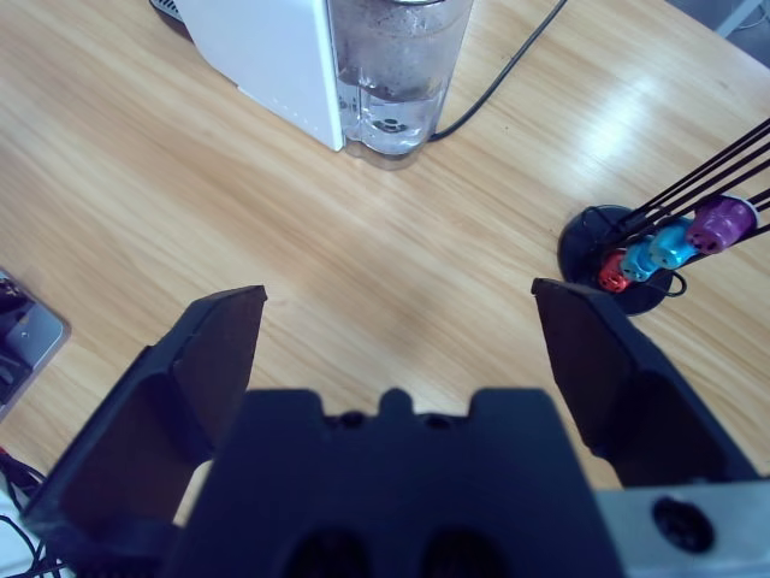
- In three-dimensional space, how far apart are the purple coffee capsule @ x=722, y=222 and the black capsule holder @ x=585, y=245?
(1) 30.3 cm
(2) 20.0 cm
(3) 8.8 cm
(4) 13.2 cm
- 4
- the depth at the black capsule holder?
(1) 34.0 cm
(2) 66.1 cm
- 1
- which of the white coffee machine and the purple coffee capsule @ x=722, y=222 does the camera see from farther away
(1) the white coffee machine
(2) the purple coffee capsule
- 1
